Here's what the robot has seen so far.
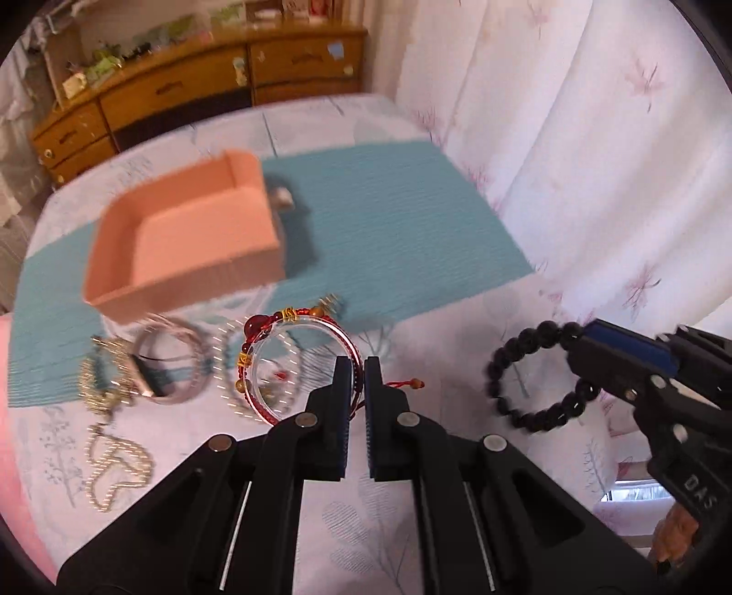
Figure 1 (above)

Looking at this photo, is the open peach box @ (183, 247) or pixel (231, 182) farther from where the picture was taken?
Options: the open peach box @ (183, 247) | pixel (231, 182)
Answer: pixel (231, 182)
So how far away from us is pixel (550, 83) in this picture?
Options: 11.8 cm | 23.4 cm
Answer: 23.4 cm
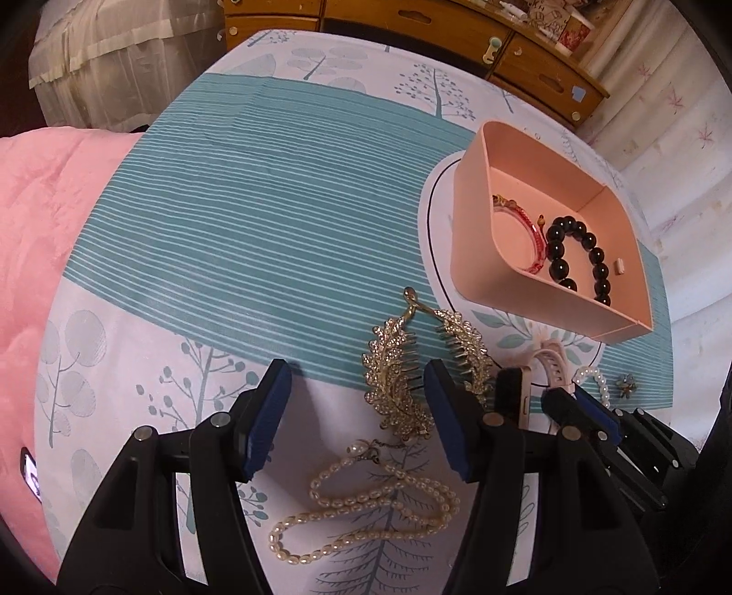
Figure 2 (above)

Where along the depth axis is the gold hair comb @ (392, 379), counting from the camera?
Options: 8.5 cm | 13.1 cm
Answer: 13.1 cm
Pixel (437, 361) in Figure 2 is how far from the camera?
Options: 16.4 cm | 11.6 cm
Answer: 11.6 cm
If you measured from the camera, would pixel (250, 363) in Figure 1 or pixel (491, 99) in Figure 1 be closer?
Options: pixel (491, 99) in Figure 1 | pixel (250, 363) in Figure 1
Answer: pixel (250, 363) in Figure 1
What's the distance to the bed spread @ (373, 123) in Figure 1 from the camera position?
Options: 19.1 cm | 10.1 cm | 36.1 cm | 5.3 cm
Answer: 36.1 cm
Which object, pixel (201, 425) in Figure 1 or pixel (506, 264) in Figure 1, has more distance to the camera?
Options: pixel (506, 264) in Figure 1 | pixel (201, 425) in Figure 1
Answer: pixel (506, 264) in Figure 1
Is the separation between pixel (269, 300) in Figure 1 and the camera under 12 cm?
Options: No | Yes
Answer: No
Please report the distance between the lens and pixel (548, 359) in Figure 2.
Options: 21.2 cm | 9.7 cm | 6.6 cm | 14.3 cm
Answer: 14.3 cm
